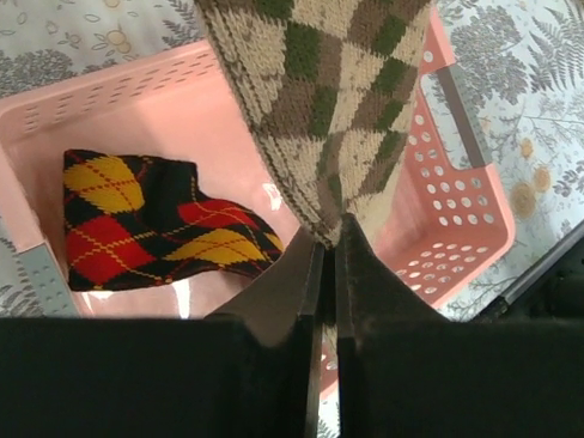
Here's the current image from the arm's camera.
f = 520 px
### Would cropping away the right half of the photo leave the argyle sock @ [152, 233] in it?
Yes.

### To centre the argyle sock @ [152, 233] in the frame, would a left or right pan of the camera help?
Left.

